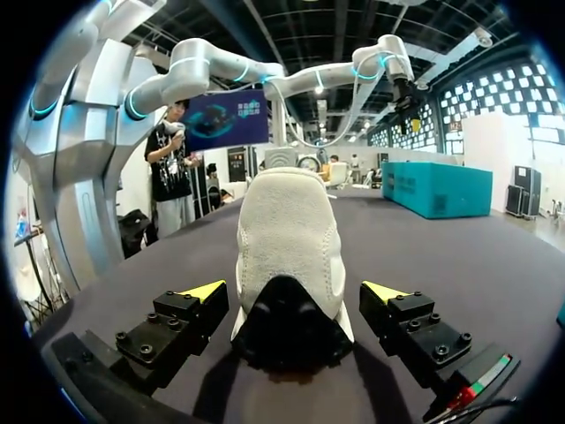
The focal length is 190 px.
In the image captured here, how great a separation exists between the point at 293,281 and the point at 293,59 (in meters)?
7.052

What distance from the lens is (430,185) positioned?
0.358 meters

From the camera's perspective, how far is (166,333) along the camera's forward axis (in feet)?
0.161

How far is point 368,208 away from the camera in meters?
0.512

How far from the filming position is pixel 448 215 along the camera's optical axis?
14.32 inches

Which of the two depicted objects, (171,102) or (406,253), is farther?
(171,102)

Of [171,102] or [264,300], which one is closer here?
[264,300]

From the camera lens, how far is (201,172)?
243.7cm

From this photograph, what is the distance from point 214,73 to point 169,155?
41.03 inches

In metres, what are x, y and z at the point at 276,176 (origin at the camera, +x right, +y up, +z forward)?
(-0.008, 0.018, 0.082)

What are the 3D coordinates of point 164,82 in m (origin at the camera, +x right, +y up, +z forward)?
(-0.346, 0.358, 0.303)

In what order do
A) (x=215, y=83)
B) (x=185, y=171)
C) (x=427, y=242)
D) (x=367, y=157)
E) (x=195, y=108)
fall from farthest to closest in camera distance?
(x=367, y=157) → (x=215, y=83) → (x=195, y=108) → (x=185, y=171) → (x=427, y=242)

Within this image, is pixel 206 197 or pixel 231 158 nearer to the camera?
pixel 206 197

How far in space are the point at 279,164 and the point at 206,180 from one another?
1299 millimetres

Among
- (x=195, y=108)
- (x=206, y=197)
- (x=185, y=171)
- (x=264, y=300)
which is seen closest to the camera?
(x=264, y=300)

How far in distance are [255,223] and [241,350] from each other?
90 mm

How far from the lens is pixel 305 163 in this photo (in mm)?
3131

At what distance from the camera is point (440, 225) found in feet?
1.058

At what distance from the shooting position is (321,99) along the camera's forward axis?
20.833ft

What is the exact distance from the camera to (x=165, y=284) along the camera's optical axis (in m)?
0.189

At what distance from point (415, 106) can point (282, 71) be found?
536 millimetres

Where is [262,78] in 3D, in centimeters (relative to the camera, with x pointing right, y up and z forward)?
(-12.3, 53.7, 56.5)

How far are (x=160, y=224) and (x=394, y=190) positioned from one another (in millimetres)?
1561
